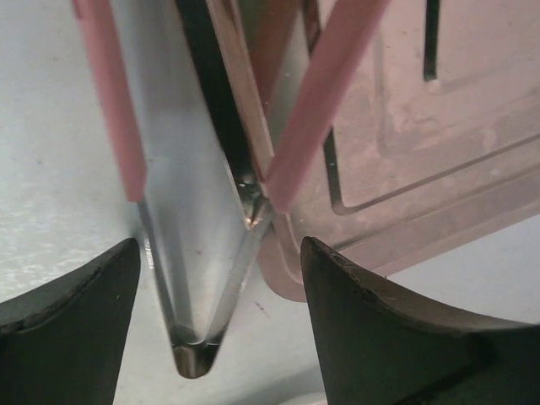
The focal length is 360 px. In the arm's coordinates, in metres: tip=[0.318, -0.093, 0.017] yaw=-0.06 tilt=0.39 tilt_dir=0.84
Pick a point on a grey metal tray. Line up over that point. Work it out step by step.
Grey metal tray: pixel (451, 126)
Where the gripper would land: (209, 230)
Error right in the picture: about 0.110 m
Error up in the picture: about 0.038 m
Picture right, in the arm's axes = (cos(yaw), sin(yaw)) = (cos(-0.06), sin(-0.06)) = (0.998, -0.060)
Picture up, in the arm's axes = (-sin(yaw), cos(yaw)) = (0.060, 0.998)
Move = error right * picture right + error up * picture up = 0.110 * (0.998, -0.060) + 0.038 * (0.060, 0.998) = (0.112, 0.031) m
Goal = tip + move = (0.318, -0.093) + (0.112, 0.031) = (0.430, -0.062) m
Length of the move = sqrt(0.112^2 + 0.031^2) = 0.116 m
Lined up already (within 0.02 m)? 0.116 >= 0.02, so no
